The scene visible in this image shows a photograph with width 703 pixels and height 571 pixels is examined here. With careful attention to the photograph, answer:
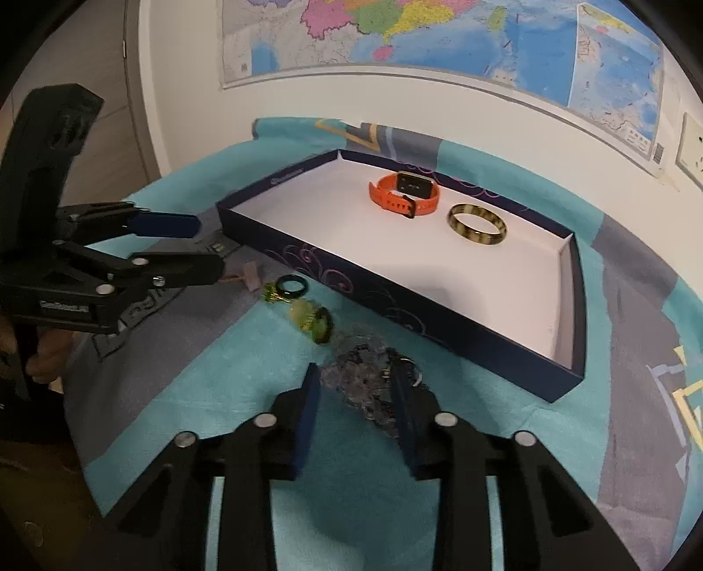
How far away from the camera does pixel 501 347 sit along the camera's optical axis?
0.398 ft

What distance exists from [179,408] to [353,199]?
0.794ft

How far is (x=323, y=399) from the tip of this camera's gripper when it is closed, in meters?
0.020

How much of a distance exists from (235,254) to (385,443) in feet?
0.597

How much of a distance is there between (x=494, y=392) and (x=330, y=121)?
47.9 centimetres

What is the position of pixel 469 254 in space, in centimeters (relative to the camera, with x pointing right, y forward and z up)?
(9.8, 20.8, 4.2)

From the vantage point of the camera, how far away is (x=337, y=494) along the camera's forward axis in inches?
3.87

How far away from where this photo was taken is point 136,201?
0.304m

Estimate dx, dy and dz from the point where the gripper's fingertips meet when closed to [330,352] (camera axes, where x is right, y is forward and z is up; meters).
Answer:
(-0.014, 0.020, 0.009)

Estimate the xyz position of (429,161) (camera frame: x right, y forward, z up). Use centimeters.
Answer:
(11.2, 34.6, 20.9)

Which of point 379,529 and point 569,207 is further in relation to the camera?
point 569,207

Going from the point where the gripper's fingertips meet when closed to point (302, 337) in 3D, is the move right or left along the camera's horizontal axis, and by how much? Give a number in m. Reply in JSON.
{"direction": "left", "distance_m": 0.030}

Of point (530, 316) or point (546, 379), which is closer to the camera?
point (546, 379)

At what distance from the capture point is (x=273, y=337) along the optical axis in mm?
155

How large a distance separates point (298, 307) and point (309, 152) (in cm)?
36.0

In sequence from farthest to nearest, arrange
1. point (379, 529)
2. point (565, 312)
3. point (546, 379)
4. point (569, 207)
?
point (569, 207), point (565, 312), point (546, 379), point (379, 529)

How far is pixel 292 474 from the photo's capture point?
6.3cm

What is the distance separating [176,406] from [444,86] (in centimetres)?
45.6

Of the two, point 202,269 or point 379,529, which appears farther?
point 202,269

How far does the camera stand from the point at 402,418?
0.088 m

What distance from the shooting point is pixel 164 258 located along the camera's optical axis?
0.352ft

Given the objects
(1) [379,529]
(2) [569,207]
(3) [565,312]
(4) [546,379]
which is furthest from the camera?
(2) [569,207]

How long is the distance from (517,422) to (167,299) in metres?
0.249

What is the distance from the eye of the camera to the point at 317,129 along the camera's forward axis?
1.378 feet

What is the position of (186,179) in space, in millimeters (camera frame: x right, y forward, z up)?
(-269, 340, 200)

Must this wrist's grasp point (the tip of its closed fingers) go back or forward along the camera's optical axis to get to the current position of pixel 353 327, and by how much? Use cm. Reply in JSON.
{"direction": "forward", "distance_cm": 3.1}

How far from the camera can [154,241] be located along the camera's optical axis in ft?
0.745
